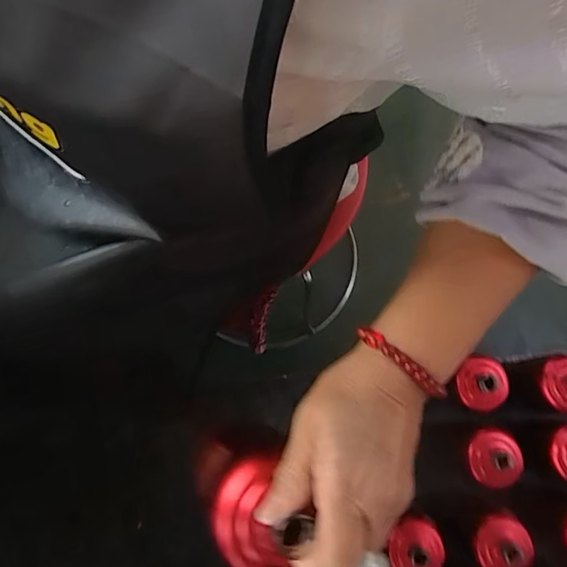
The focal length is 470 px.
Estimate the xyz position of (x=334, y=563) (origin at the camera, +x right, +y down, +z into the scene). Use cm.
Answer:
(2.5, 13.9, 23.4)

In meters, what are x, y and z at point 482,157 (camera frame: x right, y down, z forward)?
(0.113, -0.072, 0.267)

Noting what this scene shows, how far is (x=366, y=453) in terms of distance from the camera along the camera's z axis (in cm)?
25.0

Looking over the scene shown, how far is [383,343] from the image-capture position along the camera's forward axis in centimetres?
27.6

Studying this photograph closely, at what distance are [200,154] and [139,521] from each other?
79.1 cm

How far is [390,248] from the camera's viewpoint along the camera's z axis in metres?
0.969

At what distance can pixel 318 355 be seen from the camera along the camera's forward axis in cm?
92.3

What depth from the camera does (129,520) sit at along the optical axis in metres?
0.792

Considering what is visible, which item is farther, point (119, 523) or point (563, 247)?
point (119, 523)

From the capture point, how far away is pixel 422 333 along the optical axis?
0.271 m

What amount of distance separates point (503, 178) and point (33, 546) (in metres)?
0.822

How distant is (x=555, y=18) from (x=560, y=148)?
102mm

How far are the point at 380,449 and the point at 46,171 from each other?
299 mm

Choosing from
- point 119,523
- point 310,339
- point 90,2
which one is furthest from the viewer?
point 310,339

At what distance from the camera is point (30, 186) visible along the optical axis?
35.7cm

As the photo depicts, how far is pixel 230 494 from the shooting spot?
0.285m

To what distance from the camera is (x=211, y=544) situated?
31.63 inches

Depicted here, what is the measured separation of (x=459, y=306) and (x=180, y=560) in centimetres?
74.2

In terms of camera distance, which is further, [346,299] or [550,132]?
[346,299]

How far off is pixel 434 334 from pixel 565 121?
0.442 ft

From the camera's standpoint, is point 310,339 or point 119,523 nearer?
point 119,523

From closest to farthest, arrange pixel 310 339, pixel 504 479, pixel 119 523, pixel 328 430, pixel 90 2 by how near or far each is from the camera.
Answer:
pixel 90 2 < pixel 328 430 < pixel 504 479 < pixel 119 523 < pixel 310 339

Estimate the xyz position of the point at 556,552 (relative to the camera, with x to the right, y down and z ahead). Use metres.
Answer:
(0.411, 0.405, 0.711)
